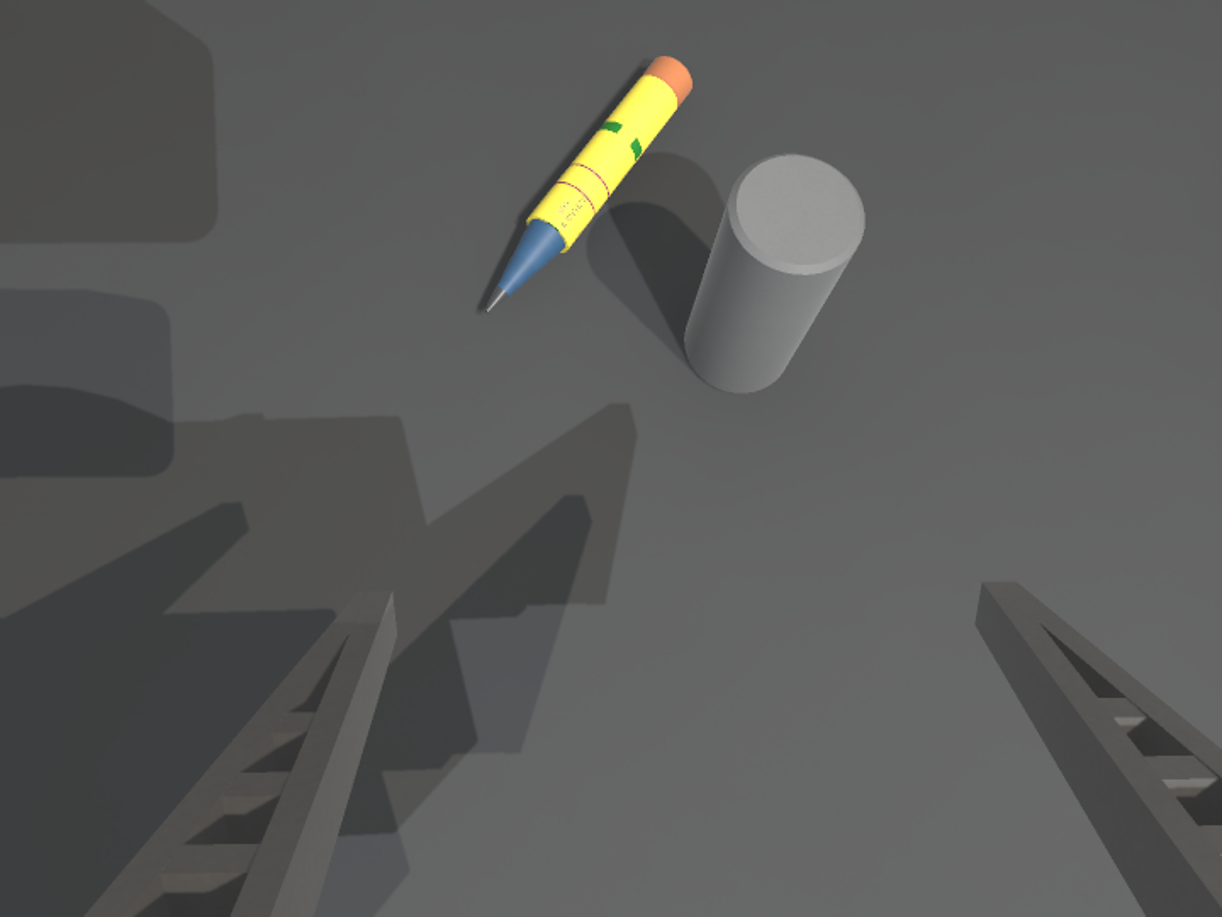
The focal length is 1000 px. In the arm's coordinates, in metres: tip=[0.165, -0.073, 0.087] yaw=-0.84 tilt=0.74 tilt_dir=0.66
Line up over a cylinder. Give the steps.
Cylinder: at (771, 269)
Where the gripper would land, going straight down: (616, 692)
Gap right in the image ≈ 0.026 m
Gap up in the image ≈ 0.072 m
Image right, in the arm's axes = (cos(yaw), sin(yaw)) = (cos(-0.84), sin(-0.84)) = (0.667, -0.745)
Image up, in the arm's axes = (-sin(yaw), cos(yaw)) = (0.745, 0.667)
Move = gap right * image right + gap up * image up = 0.026 * (0.667, -0.745) + 0.072 * (0.745, 0.667) = (0.071, 0.029) m
Target = tip + move = (0.165, -0.073) + (0.071, 0.029) = (0.236, -0.044) m
Distance to move = sqrt(0.071^2 + 0.029^2) = 0.077 m
Lined up already (within 0.02 m)? 0.077 >= 0.02, so no
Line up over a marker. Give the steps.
Marker: at (596, 172)
Where the gripper would land, going straight down: (616, 692)
Gap right in the image ≈ -0.003 m
Gap up in the image ≈ 0.125 m
Image right, in the arm's axes = (cos(yaw), sin(yaw)) = (cos(-0.84), sin(-0.84)) = (0.667, -0.745)
Image up, in the arm's axes = (-sin(yaw), cos(yaw)) = (0.745, 0.667)
Move = gap right * image right + gap up * image up = -0.003 * (0.667, -0.745) + 0.125 * (0.745, 0.667) = (0.091, 0.086) m
Target = tip + move = (0.165, -0.073) + (0.091, 0.086) = (0.256, 0.013) m
Distance to move = sqrt(0.091^2 + 0.086^2) = 0.125 m
Lined up already (within 0.02 m)? 0.125 >= 0.02, so no
